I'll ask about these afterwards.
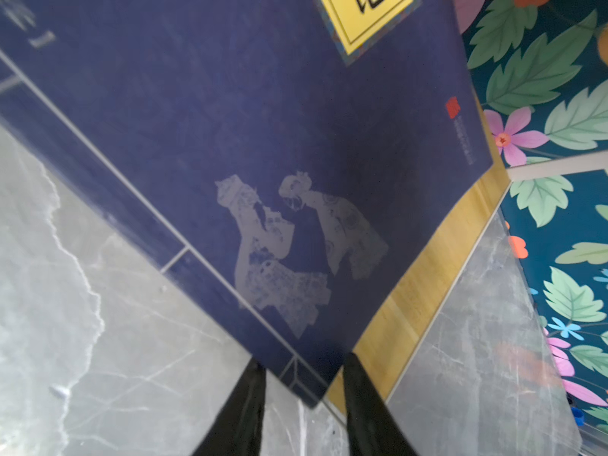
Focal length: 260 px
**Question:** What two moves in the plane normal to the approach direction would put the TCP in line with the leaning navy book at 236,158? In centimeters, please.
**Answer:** left 1.9 and up 6.8

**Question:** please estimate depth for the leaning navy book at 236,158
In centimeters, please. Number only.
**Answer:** 7.9

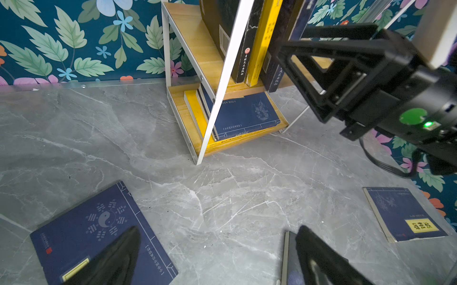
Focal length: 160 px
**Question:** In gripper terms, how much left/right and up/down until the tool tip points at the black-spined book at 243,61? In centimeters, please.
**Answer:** right 3.2 and up 8.5

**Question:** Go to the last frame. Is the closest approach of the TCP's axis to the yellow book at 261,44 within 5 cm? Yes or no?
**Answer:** no

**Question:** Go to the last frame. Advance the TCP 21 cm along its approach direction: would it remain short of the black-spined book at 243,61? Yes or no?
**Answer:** no

